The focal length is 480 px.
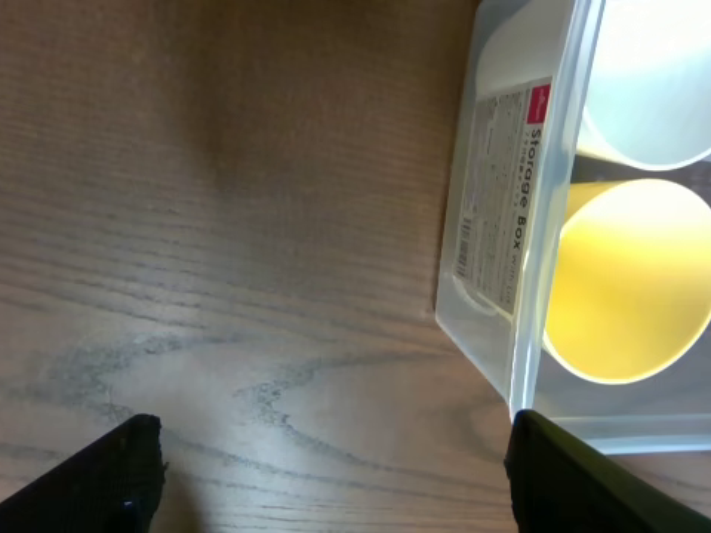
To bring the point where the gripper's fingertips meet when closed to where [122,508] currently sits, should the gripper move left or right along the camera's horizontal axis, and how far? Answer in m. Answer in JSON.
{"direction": "left", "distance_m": 0.032}

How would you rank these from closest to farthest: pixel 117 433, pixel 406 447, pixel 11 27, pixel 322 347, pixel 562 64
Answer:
pixel 117 433
pixel 562 64
pixel 11 27
pixel 322 347
pixel 406 447

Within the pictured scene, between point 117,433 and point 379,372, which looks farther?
point 379,372

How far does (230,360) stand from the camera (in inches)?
9.38

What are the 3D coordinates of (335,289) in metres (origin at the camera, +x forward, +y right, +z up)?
(0.244, -0.011, -0.012)

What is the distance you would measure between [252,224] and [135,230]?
0.053 metres

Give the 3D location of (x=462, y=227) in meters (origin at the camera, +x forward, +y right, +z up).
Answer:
(0.228, 0.050, 0.018)

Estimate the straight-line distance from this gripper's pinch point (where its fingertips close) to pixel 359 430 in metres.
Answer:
0.181

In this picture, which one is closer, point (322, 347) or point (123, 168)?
point (123, 168)

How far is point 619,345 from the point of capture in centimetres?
18.5

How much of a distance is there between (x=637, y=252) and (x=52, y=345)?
255 mm

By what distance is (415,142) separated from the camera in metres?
0.236

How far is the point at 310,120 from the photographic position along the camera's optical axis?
0.725ft

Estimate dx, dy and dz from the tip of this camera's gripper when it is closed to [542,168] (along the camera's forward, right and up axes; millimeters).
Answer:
(59, 65, 65)

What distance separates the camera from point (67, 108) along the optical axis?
194mm

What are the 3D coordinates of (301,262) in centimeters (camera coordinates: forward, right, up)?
(23.6, -2.7, 0.2)

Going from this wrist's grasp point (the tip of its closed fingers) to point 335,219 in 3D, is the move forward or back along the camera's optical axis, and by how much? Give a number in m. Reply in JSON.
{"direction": "forward", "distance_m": 0.140}

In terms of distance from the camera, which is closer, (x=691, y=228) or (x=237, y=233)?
(x=691, y=228)

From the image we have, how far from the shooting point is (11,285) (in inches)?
8.02

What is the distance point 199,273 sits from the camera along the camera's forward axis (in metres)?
0.224

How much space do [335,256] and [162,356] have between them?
0.098m

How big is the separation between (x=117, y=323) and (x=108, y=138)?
8.5 centimetres

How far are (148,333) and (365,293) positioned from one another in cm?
10.8

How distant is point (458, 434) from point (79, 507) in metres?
0.249

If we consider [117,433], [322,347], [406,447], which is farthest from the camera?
[406,447]

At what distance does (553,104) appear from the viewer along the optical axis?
5.96 inches

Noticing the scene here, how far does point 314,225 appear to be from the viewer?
9.18 inches
